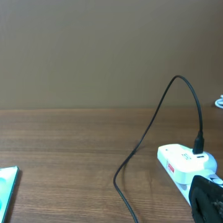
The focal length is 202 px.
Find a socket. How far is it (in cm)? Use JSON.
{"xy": [182, 159], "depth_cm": 30.7}
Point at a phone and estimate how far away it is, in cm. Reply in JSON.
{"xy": [6, 185], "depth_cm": 34.0}
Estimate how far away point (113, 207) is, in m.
0.299
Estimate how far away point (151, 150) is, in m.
0.421
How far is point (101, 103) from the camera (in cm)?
63.5
